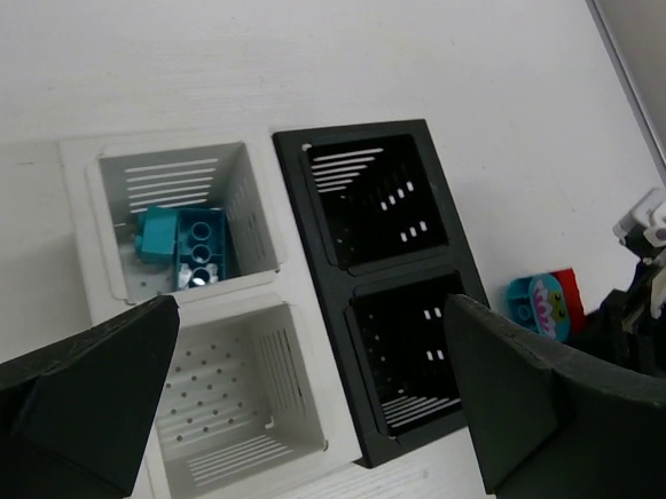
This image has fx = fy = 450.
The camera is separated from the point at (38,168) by 12.7 in.
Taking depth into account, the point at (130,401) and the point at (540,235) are 18.3 in apart.
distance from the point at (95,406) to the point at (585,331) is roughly 15.1 in
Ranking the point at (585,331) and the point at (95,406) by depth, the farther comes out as the point at (585,331).
